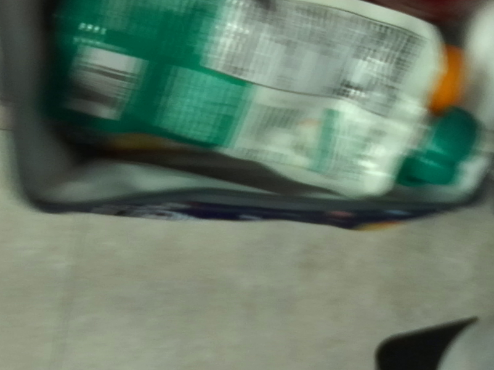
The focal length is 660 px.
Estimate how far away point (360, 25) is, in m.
0.242
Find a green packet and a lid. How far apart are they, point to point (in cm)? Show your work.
Green packet: at (241, 66), depth ≈ 23.1 cm
Lid: at (450, 140), depth ≈ 25.0 cm
Offset in the image plane ≈ 8.1 cm
Depth offset = 25.0 - 23.1 = 1.9 cm
Straight-line distance = √(offset in the image plane² + depth offset²) = √(8.1² + 1.9²) = 8.3 cm
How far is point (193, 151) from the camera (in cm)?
26.6
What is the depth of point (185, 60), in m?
0.224
